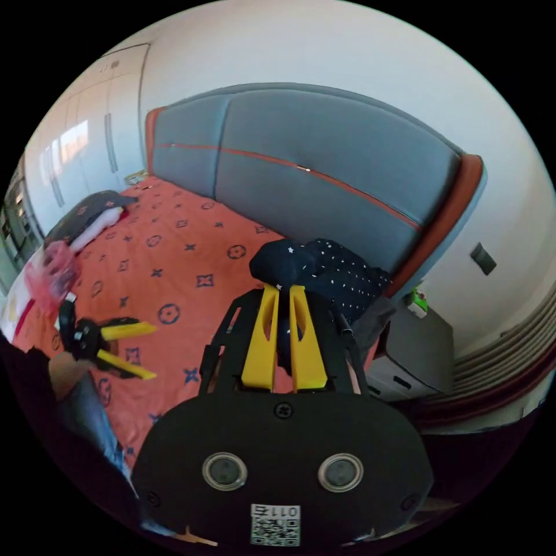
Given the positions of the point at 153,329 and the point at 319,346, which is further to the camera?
the point at 153,329

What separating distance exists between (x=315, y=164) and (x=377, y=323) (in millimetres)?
574

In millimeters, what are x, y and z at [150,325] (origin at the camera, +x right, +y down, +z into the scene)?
(-381, 123, 387)

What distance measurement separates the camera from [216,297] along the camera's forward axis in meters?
0.49

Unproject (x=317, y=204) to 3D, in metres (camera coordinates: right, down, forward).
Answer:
(0.151, -0.302, 0.565)

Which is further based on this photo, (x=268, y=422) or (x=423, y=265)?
(x=423, y=265)

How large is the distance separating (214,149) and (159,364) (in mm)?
948

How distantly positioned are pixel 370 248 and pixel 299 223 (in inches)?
11.95

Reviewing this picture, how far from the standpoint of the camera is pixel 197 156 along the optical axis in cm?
69.7

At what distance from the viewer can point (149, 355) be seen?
338 mm

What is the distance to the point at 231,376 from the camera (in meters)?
0.06

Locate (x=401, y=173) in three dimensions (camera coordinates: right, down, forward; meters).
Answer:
(0.396, -0.351, 0.352)

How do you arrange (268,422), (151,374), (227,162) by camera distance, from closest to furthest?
1. (268,422)
2. (151,374)
3. (227,162)

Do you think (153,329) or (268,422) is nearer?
(268,422)

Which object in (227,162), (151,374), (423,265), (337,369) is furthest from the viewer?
(227,162)

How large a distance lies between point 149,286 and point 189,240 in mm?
253

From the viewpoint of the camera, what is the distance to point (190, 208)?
0.74 m

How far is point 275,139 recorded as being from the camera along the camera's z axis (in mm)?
482

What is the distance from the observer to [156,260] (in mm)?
521

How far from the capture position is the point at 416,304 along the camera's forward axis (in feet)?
2.02

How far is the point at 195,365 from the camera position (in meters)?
0.36

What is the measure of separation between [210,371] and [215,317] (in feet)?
1.39

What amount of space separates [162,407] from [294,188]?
0.82 meters
